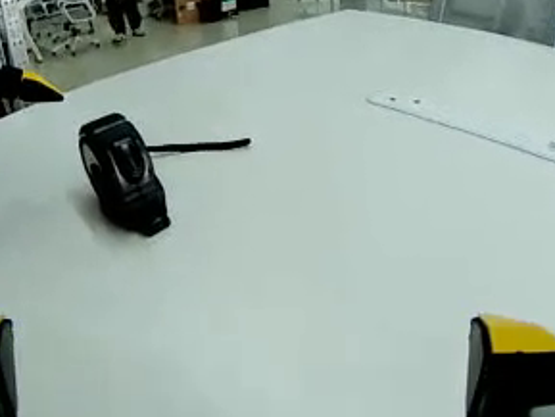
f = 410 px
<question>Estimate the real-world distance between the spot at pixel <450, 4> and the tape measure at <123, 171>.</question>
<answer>123.3 cm.</answer>
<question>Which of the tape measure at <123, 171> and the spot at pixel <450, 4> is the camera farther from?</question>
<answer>The spot at pixel <450, 4>.</answer>
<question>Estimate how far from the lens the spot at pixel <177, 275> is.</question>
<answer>29.9 cm.</answer>
